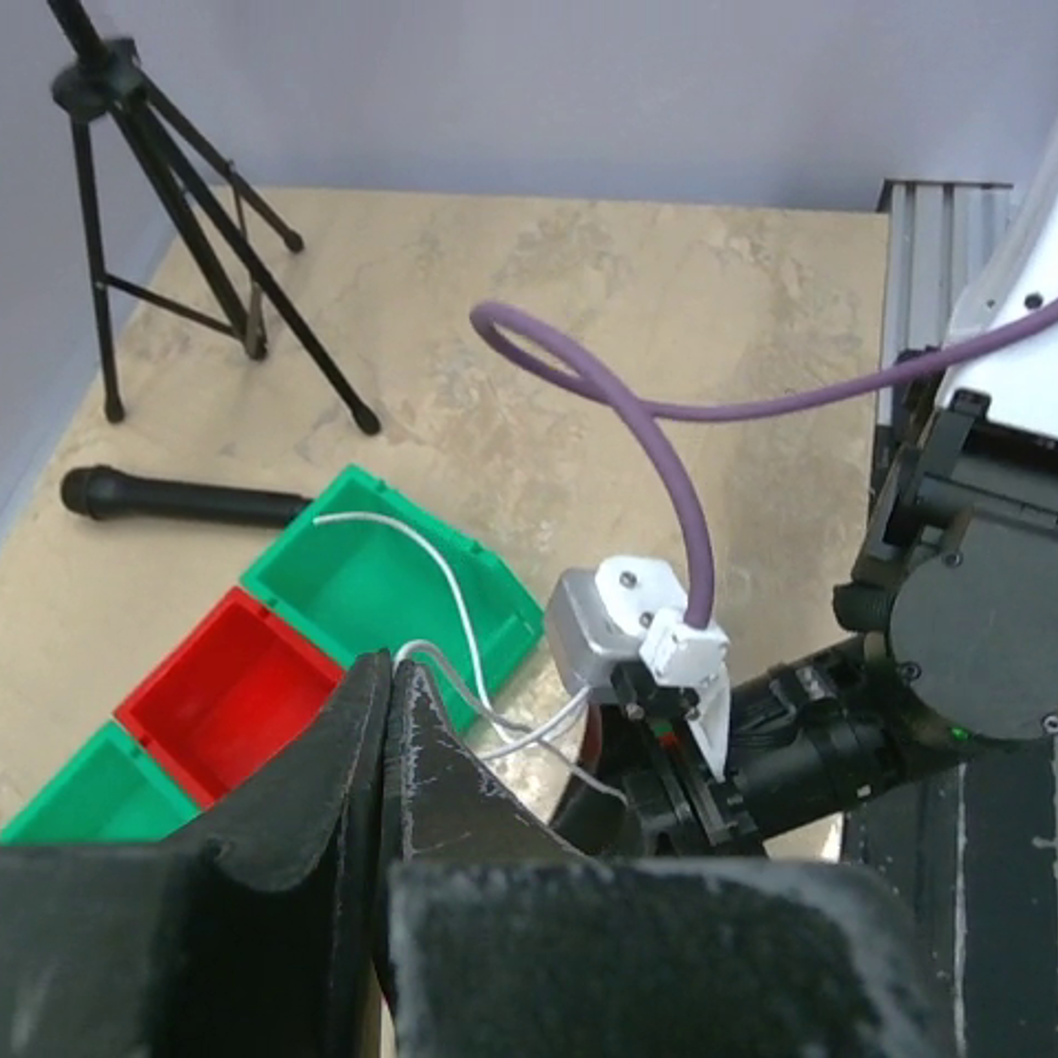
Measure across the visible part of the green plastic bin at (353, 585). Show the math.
Real span ≈ 18.6 cm
Edge pixels: (301, 515), (504, 680)
Span in the image = sqrt((504 - 301)^2 + (680 - 515)^2) = 262 px
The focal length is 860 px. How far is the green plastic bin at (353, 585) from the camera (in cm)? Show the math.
Depth = focal length * real span / span in the image = 860 * 18.6 / 262 = 61.1 cm
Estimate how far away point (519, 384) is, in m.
0.74
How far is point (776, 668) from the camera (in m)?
0.33
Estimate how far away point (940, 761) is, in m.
0.29
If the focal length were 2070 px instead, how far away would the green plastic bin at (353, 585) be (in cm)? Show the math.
Depth = focal length * real span / span in the image = 2070 * 18.6 / 262 = 147.0 cm
